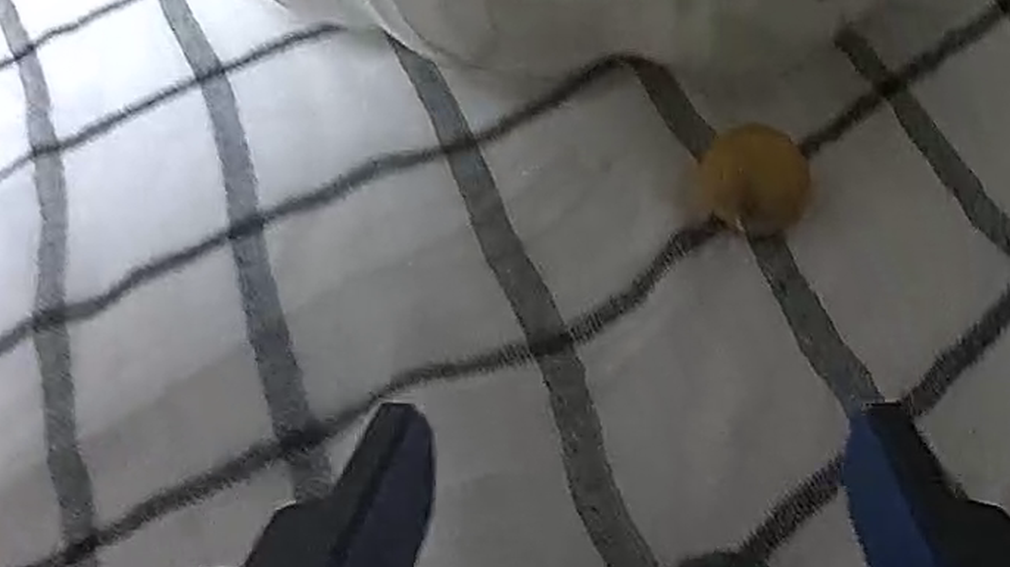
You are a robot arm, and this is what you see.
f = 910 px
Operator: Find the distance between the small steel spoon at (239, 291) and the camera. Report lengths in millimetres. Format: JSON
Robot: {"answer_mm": null}
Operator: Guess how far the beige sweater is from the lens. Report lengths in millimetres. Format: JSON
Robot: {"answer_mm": null}
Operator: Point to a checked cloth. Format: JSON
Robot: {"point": [62, 252]}
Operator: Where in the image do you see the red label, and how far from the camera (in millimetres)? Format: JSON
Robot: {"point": null, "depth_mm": null}
